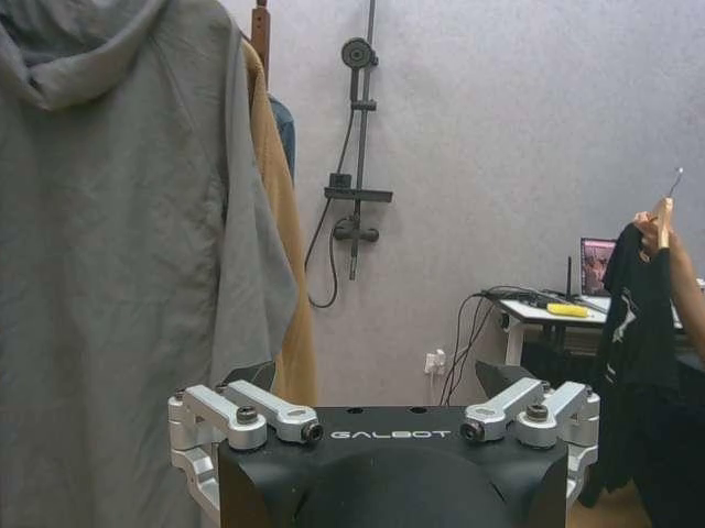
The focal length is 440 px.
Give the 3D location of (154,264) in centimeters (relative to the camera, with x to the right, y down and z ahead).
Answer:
(-21.2, -0.7, 45.8)

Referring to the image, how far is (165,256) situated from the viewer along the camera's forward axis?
0.461m

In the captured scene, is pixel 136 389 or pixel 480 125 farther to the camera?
pixel 480 125

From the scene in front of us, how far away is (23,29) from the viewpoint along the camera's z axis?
1.394 ft

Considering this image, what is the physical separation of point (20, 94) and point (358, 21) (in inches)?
64.31

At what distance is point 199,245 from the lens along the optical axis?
46.9cm

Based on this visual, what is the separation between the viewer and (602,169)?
1818 millimetres

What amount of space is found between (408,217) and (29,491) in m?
1.560

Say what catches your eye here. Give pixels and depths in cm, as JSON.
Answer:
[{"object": "garment", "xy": [632, 330], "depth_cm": 100.4}]

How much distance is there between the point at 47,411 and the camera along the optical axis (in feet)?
1.577

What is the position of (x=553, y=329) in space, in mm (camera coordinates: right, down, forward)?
(684, 202, 1487)

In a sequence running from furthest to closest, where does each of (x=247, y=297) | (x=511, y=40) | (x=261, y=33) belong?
1. (x=511, y=40)
2. (x=261, y=33)
3. (x=247, y=297)

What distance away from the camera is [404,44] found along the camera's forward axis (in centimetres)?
176.9

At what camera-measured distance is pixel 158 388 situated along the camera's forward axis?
46.6 centimetres

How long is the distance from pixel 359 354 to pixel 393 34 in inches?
53.45

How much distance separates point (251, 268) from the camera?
44.7cm

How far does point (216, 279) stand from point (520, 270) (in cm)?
164.2

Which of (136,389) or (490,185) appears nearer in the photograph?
(136,389)
